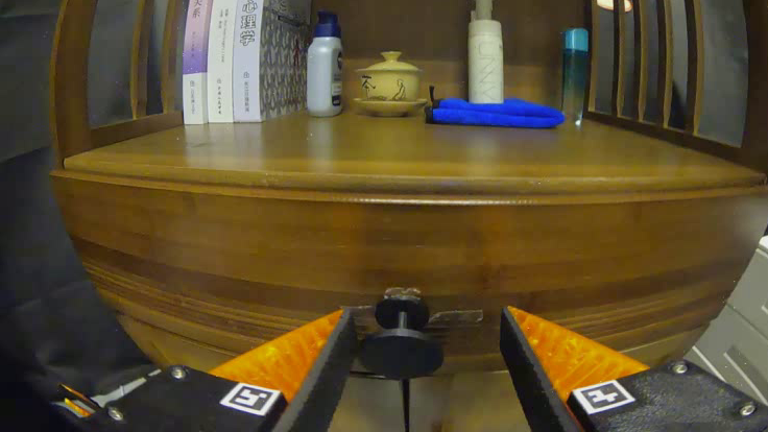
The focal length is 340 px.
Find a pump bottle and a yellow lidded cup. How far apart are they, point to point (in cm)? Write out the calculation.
Pump bottle: pixel (485, 47), depth: about 43.4 cm
Yellow lidded cup: pixel (389, 84), depth: about 41.1 cm
Gap across the image: about 14.4 cm
Depth gap = 43.4 - 41.1 = 2.3 cm
Total distance = sqrt(gap across the image^2 + depth gap^2) = sqrt(14.4^2 + 2.3^2) = 14.6 cm
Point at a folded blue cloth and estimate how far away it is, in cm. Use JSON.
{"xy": [495, 113], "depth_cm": 37.5}
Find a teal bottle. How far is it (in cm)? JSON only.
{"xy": [575, 68], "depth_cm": 44.3}
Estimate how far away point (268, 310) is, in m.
0.14
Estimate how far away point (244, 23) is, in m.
0.33
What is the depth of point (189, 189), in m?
0.13
